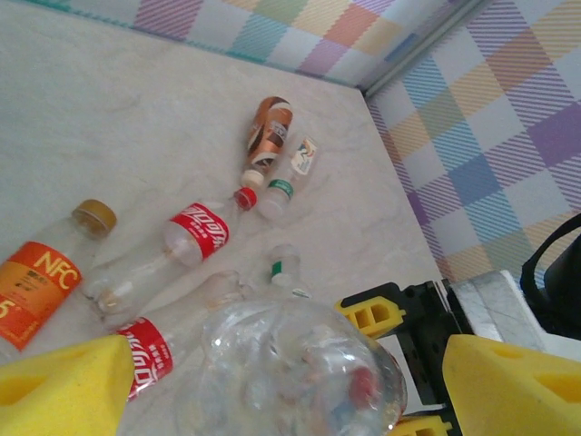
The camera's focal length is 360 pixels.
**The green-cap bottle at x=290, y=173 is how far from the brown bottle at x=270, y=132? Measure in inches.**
The distance is about 2.9 in.

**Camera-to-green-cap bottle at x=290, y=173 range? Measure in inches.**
Roughly 21.1 in.

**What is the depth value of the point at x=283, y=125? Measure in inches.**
Somewhere near 22.3 in.

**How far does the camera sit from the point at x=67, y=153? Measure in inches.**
The point at x=67, y=153 sits about 16.0 in away.

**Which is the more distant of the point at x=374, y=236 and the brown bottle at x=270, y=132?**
The point at x=374, y=236 is the farther one.

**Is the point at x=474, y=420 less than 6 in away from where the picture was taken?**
yes

